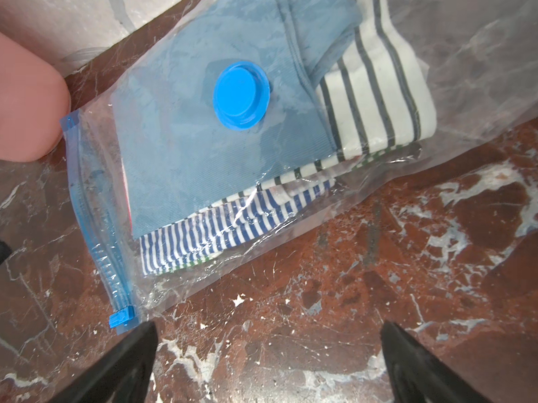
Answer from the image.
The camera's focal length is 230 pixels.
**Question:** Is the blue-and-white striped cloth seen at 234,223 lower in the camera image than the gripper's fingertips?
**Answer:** No

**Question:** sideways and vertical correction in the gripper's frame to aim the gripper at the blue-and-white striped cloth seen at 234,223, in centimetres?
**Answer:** Left 3.3 centimetres, down 2.8 centimetres

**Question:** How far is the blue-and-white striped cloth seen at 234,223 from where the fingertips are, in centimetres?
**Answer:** Around 13.4 centimetres

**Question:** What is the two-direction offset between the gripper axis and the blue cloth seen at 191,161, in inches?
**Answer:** Left 3.0 inches, up 0.8 inches

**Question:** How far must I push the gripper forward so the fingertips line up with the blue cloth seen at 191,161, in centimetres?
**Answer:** Around 15.4 centimetres

